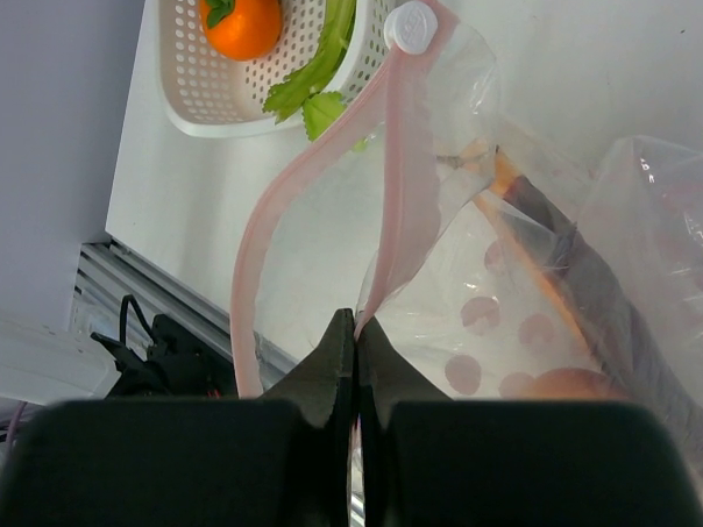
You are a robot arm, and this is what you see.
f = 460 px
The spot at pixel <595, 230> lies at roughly 30 centimeters from the camera.
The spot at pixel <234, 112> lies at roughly 48 centimeters from the camera.
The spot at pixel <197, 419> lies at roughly 3 centimeters from the camera.
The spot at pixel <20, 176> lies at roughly 59 centimeters from the camera.
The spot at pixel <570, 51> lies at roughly 32 centimeters from the camera.
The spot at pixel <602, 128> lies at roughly 31 centimeters from the camera.
